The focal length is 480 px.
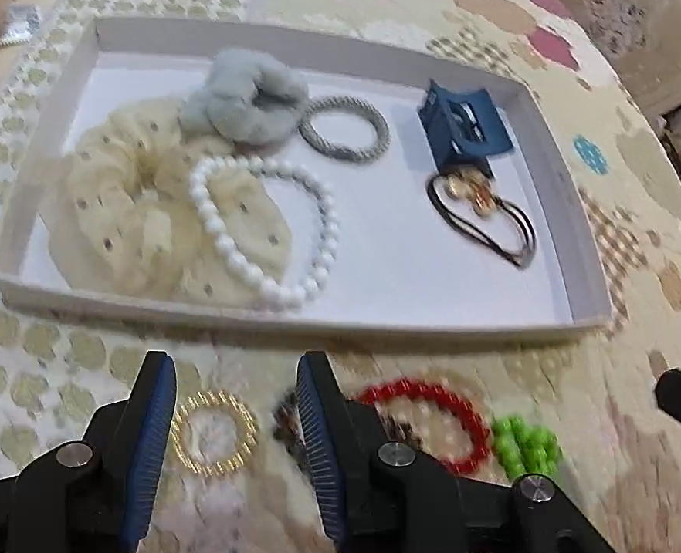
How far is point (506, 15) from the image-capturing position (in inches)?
18.96

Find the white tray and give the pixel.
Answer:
[285, 314]

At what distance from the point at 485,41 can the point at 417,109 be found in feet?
0.569

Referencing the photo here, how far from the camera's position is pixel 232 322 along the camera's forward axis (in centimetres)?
20.1

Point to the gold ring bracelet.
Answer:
(215, 433)

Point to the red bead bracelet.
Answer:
[428,424]

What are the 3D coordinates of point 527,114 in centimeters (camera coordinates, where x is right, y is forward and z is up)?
(15.5, 34.5, 12.4)

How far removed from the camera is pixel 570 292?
0.293m

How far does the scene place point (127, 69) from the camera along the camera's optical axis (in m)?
0.282

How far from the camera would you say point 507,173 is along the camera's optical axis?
13.05 inches

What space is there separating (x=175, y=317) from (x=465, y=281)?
0.165 m

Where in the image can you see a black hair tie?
[486,219]

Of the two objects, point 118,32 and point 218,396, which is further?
point 118,32

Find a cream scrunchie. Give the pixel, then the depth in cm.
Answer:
(130,204), 20.0 cm

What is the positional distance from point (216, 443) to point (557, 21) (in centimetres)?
63.5

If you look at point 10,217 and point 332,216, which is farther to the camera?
point 332,216

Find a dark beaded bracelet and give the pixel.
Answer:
(289, 420)

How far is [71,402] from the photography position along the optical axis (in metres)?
0.184

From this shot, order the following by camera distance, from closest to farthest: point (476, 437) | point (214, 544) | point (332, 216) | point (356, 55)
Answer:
point (214, 544) < point (476, 437) < point (332, 216) < point (356, 55)

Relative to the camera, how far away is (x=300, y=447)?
205 millimetres

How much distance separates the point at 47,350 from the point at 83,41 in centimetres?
20.3

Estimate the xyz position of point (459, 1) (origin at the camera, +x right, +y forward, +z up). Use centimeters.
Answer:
(14.9, 46.1, 30.2)

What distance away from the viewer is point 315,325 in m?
0.204
